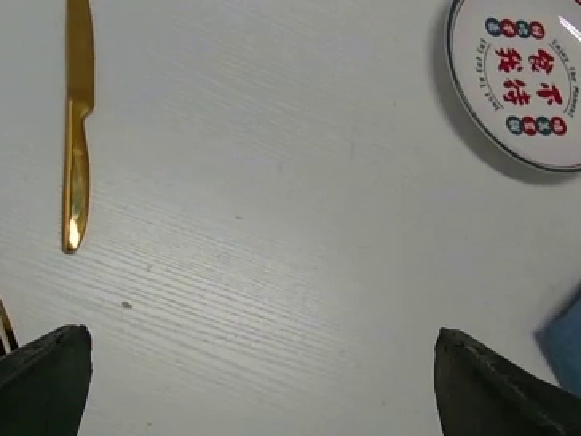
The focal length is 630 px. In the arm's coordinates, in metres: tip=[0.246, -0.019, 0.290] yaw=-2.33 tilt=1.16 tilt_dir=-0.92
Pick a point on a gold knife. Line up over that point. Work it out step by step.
Gold knife: at (77, 122)
Going straight down, the gripper lands at: (124, 397)
Offset right in the picture ≈ -0.045 m
Offset up in the picture ≈ 0.184 m
Picture right, in the arm's axes = (cos(yaw), sin(yaw)) = (cos(-2.33), sin(-2.33)) = (-0.688, -0.725)
Picture up, in the arm's axes = (-sin(yaw), cos(yaw)) = (0.725, -0.688)
Move = offset right × picture right + offset up × picture up = -0.045 × (-0.688, -0.725) + 0.184 × (0.725, -0.688) = (0.164, -0.094) m
New position = tip + move = (0.246, -0.019) + (0.164, -0.094) = (0.410, -0.113) m
Distance to move = √(0.164² + (-0.094)²) = 0.189 m
Already lined up (within 0.02 m)? 0.189 ≥ 0.02, so no
